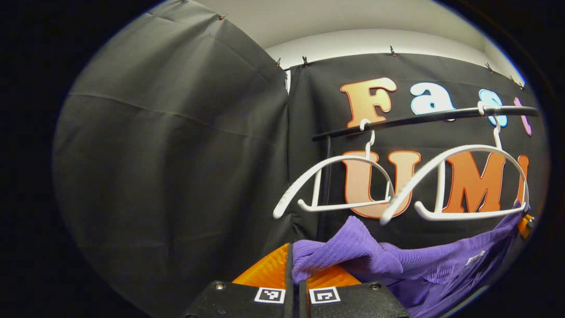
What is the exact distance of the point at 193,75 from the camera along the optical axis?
42.7 cm

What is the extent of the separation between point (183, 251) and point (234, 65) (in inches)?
31.03

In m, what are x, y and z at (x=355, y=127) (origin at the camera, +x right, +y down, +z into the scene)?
(0.154, -0.078, 0.323)

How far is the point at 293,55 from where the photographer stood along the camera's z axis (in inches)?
56.92

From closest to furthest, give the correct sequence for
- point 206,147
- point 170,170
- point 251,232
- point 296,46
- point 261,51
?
1. point 170,170
2. point 206,147
3. point 251,232
4. point 261,51
5. point 296,46

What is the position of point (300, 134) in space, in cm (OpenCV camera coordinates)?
(9.5, -14.9, 86.8)

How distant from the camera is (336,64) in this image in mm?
798

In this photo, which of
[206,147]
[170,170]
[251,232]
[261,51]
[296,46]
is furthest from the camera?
[296,46]

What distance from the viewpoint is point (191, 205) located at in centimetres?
40.3

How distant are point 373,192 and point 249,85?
29.70 inches

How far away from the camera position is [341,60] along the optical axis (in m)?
0.783

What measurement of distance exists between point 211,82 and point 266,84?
0.370 metres

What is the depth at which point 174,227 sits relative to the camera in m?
0.336

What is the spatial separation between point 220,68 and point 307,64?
644 mm

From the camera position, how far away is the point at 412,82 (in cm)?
52.6

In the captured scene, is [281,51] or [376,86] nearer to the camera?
[376,86]

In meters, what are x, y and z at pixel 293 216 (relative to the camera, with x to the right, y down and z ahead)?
(0.054, 0.332, 0.798)

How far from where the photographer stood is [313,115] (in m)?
0.845

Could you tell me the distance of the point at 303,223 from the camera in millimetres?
768

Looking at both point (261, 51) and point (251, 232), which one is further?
point (261, 51)

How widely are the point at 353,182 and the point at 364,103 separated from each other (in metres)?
0.420

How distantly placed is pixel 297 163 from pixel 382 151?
43.0 centimetres

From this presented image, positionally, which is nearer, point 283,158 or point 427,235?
point 427,235
